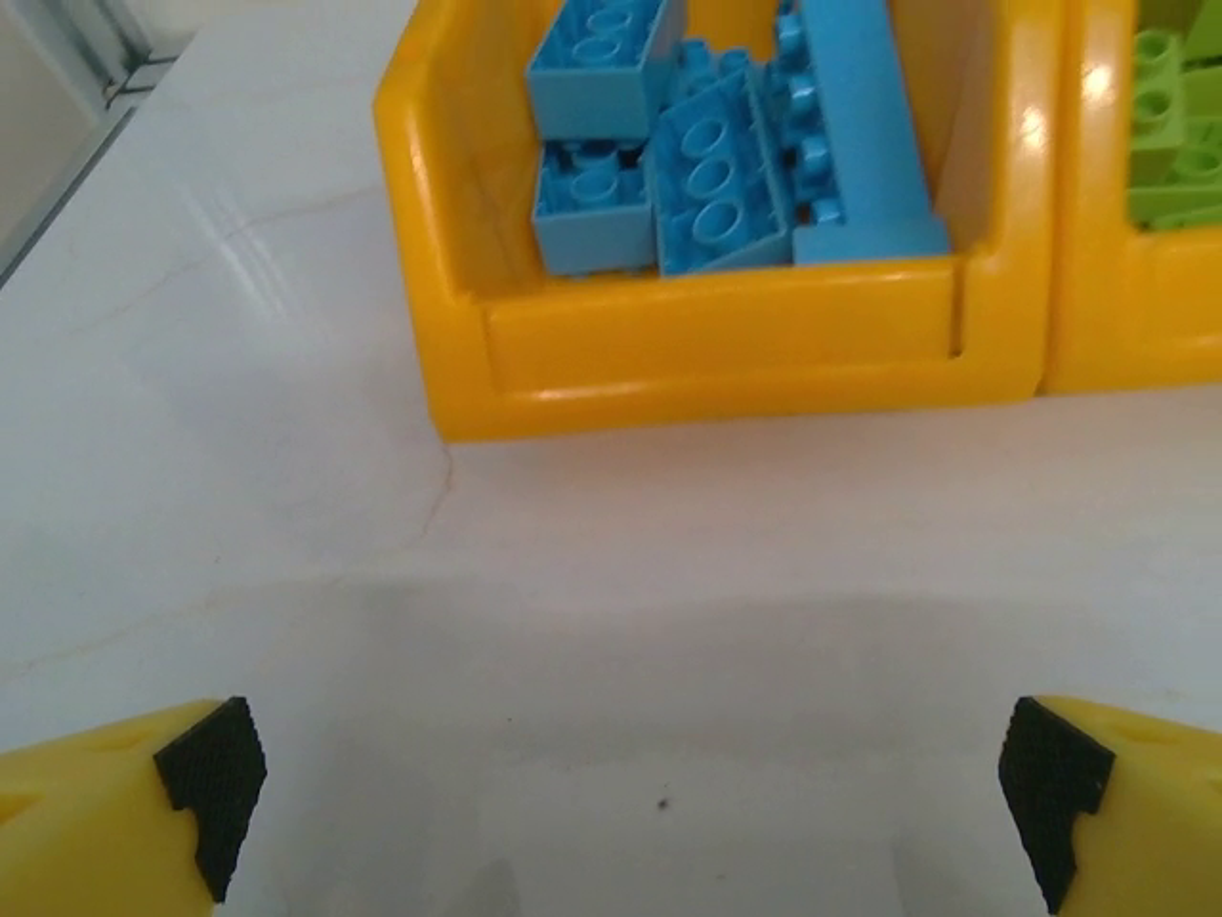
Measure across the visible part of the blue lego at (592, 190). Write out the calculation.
Actual size ≈ 3.7 cm
Edges: (590, 142), (596, 272)
Size in pixels = √((596 − 590)² + (272 − 142)²) = 130 px
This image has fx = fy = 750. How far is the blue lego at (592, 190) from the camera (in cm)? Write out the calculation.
Depth = focal length × actual size / size in pixels = 750 × 3.7 / 130 = 21.3 cm
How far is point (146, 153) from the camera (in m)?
0.308
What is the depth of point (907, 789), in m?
0.129
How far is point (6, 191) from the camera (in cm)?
35.4
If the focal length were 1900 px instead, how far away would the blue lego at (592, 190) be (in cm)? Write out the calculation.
Depth = focal length × actual size / size in pixels = 1900 × 3.7 / 130 = 54.1 cm
